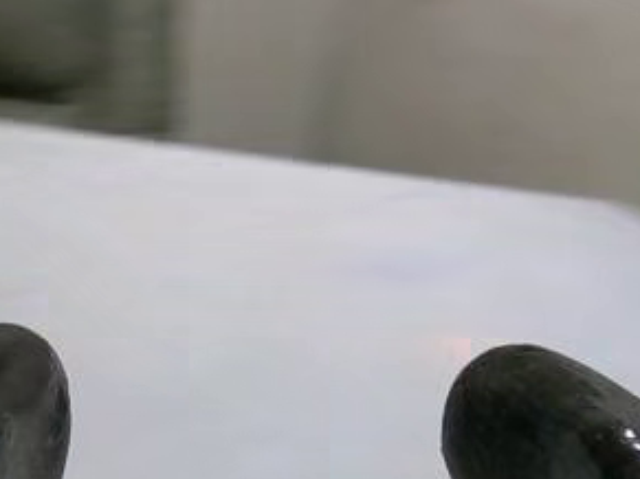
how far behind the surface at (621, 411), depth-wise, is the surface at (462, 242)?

0.776 m

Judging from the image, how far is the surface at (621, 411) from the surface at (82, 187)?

0.777 m

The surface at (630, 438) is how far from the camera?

0.077 m

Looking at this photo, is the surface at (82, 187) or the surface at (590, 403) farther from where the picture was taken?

The surface at (82, 187)

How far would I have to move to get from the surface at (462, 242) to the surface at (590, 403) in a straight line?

0.780 m

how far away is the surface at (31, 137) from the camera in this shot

0.891 m

